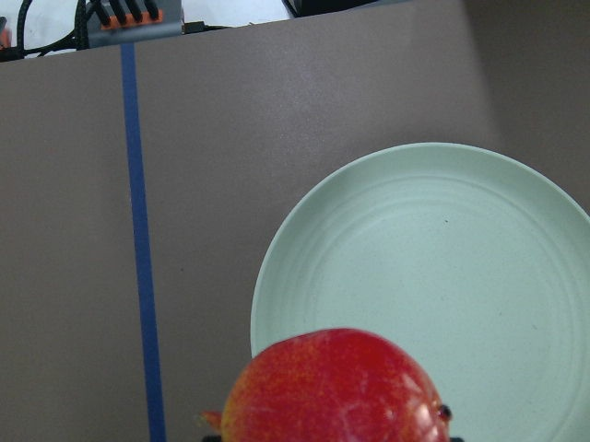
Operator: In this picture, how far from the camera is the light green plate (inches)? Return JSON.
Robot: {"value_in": 11.1}
